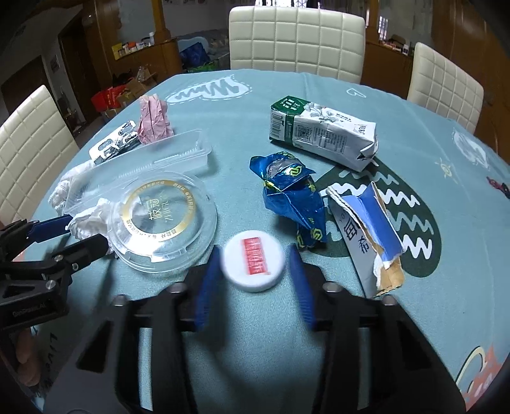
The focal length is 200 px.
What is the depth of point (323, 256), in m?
0.124
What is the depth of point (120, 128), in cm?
19.9
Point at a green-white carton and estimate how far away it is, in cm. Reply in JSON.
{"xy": [322, 132], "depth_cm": 16.0}
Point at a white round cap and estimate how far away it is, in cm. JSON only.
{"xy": [254, 260], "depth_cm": 11.4}
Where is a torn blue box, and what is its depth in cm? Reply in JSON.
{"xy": [367, 236], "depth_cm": 10.1}
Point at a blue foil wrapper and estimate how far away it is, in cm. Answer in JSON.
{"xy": [292, 197], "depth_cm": 10.9}
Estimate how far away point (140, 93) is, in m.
1.632
